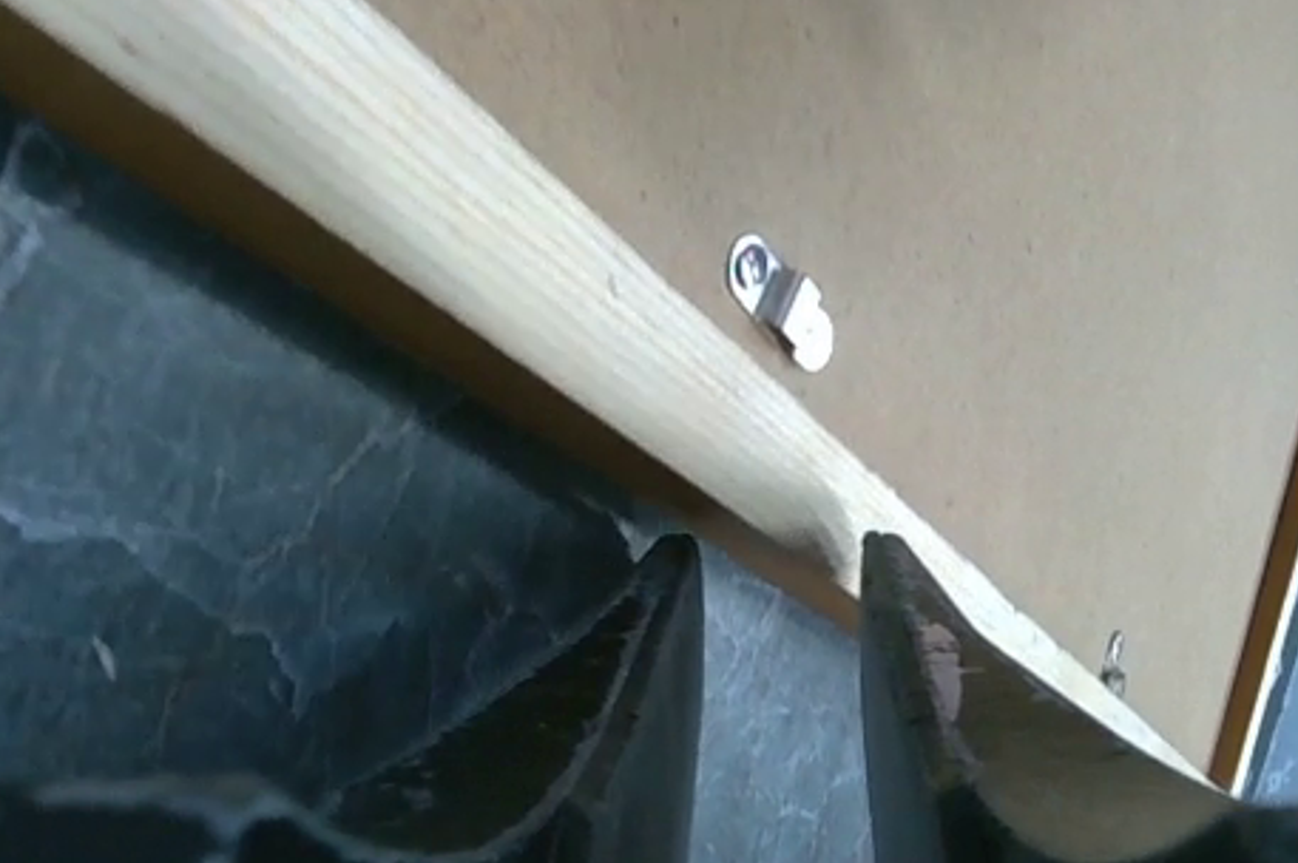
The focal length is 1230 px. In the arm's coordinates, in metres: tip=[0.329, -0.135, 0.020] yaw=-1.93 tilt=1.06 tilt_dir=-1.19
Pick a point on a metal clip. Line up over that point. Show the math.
Metal clip: at (776, 290)
Going straight down, the gripper lands at: (772, 559)
Gap right in the image ≈ 0.007 m
Gap up in the image ≈ 0.032 m
Image right, in the arm's axes = (cos(yaw), sin(yaw)) = (cos(-1.93), sin(-1.93)) = (-0.352, -0.936)
Image up, in the arm's axes = (-sin(yaw), cos(yaw)) = (0.936, -0.352)
Move = gap right × image right + gap up × image up = 0.007 × (-0.352, -0.936) + 0.032 × (0.936, -0.352) = (0.027, -0.018) m
Goal = tip + move = (0.329, -0.135) + (0.027, -0.018) = (0.356, -0.153) m
Length of the move = √(0.027² + (-0.018)²) = 0.032 m
Lined up before the move (within 0.02 m)? 0.032 ≥ 0.02, so no
